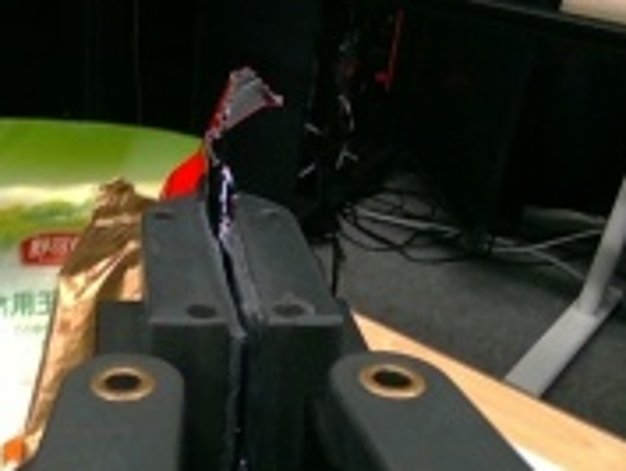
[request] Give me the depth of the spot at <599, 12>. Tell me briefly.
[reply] I'd estimate 1.16 m.
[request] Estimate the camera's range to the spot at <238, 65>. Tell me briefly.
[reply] I'd say 1.74 m.
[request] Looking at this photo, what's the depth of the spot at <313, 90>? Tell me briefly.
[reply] It's roughly 1.82 m from the lens.
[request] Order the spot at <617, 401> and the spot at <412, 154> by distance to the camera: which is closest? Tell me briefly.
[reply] Looks like the spot at <617, 401>.
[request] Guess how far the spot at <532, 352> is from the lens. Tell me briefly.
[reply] I'd estimate 1.68 m.
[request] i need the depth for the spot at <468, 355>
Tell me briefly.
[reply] Close to 1.69 m.
